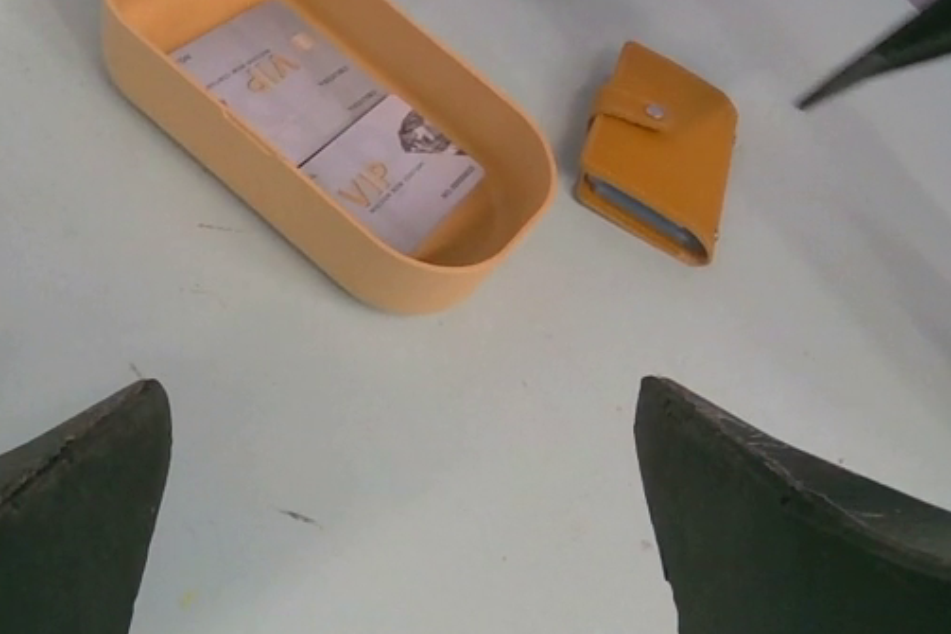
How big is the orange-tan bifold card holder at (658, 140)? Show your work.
Actual span ~ 7.3 cm
Edges: (591, 116), (725, 186)
Span in the image = sqrt((725 - 591)**2 + (186 - 116)**2) = 151 px
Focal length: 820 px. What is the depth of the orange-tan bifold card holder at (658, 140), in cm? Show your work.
Distance = focal length * actual span / span in the image = 820 * 7.3 / 151 = 39.6 cm
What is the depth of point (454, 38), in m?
0.409
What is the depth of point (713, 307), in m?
0.380
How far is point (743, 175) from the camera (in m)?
0.436
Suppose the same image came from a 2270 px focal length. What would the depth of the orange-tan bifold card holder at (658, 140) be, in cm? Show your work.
Distance = focal length * actual span / span in the image = 2270 * 7.3 / 151 = 109.7 cm
